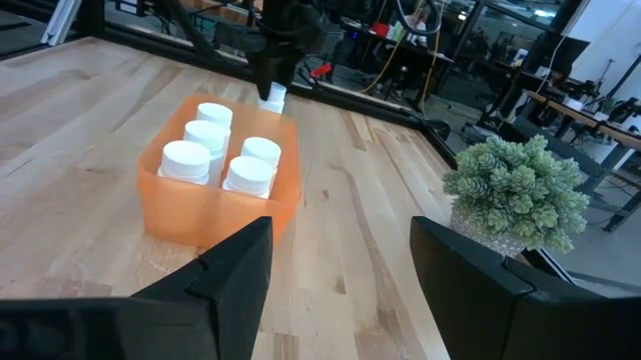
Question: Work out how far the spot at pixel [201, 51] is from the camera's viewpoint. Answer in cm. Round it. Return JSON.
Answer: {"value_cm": 68}

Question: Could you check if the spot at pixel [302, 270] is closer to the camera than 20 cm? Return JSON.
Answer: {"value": false}

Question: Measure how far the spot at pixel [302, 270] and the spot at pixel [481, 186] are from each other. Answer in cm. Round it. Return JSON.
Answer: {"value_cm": 21}

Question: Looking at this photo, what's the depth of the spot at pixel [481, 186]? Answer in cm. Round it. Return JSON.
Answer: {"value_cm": 35}

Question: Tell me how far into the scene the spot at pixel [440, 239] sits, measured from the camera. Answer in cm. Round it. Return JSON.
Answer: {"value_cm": 8}

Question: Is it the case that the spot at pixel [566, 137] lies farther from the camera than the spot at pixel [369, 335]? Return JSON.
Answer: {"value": true}

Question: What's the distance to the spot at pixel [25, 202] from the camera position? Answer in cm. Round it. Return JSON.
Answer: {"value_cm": 26}

